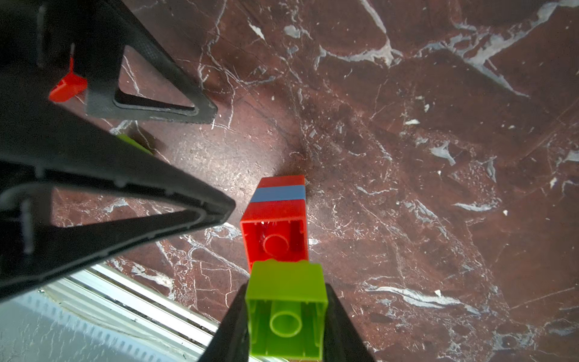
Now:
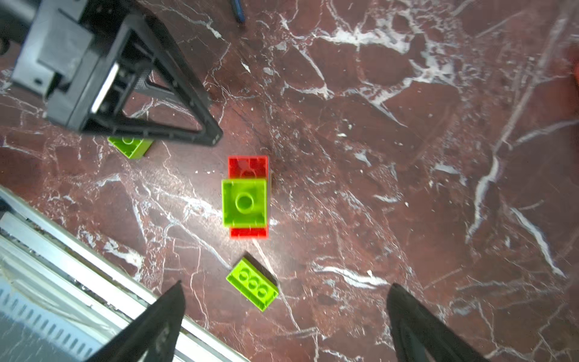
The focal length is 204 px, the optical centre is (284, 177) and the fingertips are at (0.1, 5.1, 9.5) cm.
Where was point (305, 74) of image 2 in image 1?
[354, 28]
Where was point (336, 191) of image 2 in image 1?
[398, 202]
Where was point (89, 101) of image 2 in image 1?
out of view
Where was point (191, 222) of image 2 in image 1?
[215, 244]
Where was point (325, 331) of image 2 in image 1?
[378, 345]
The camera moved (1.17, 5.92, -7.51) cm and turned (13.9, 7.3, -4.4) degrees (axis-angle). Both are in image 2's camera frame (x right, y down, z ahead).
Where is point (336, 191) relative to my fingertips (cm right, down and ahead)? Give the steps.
In image 1: (398, 202)
Lens distortion: small
With the camera's turn undone = (398, 202) rotated by (-13.9, -7.3, 4.4) degrees = (368, 260)
Disparity in y = 260 - 191 = 69 px
Pixels from centre = 260 - 177 = 83 px
Depth = (focal length * move down - pixels from centre * move ahead) / disparity = (204 * 5.92 - 83 * (-7.51)) / 69 = (1207.68 - (-623.33)) / 69 = 1831.01 / 69 = 26.5 cm
Right of the camera = (x - centre x) * depth / focal length = (336 - 284) * 26.5 / 204 = 6.8 cm
Down from the camera = (y - centre y) * depth / focal length = (191 - 177) * 26.5 / 204 = 1.8 cm
From the fingertips = (right, down, depth) - fingertips = (6.8, 1.8, 26.5) - (0.1, 5.1, 9.5) = (6.7, -3.3, 17.0) cm
If I closed now, would that point be between the fingertips? no
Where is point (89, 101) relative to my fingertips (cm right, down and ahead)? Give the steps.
In image 1: out of view, so can't triangulate
Depth by eye ≈ 10.4 cm
Right of the camera ≈ -10.0 cm
Down from the camera ≈ -3.7 cm
From the fingertips = (right, down, depth) - fingertips = (-10.0, -3.7, 10.4) - (0.1, 5.1, 9.5) = (-10.1, -8.8, 0.9) cm
If I closed now, would that point be between the fingertips? no
